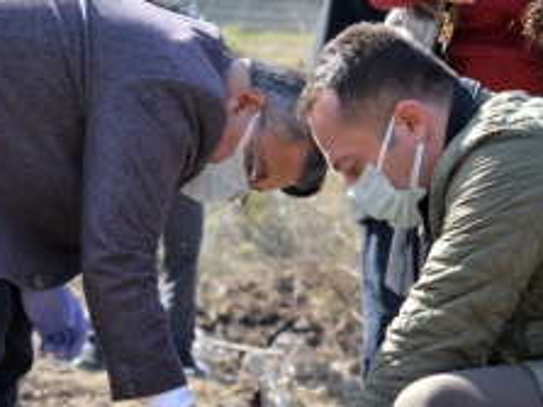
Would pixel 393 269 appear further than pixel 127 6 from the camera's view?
Yes

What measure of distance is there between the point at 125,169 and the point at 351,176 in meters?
0.50

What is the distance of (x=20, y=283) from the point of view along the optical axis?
411 centimetres

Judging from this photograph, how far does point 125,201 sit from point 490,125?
0.71 m

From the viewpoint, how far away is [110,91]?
12.9 feet

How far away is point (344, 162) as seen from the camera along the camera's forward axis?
13.3 ft

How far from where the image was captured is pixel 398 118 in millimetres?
3983

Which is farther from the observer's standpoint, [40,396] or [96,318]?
[40,396]

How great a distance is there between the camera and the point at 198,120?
13.1 feet

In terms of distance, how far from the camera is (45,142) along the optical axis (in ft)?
13.3

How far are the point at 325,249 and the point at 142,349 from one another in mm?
7035

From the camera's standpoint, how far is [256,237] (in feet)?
39.3

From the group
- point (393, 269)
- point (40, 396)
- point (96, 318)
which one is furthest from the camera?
point (40, 396)

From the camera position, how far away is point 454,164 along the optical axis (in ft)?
12.8

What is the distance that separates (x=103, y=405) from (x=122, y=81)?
13.2 feet

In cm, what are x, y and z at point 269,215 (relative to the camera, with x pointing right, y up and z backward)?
(-1, -7, -1196)

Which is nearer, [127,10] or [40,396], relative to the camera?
[127,10]

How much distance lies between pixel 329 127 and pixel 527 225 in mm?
468

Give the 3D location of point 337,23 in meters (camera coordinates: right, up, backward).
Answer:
(0.18, 0.51, -5.74)

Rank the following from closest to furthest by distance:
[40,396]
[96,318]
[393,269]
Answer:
[96,318]
[393,269]
[40,396]

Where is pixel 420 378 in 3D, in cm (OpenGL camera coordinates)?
(29, -34, -392)

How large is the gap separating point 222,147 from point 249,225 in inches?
312

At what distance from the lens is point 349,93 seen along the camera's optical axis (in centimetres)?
397
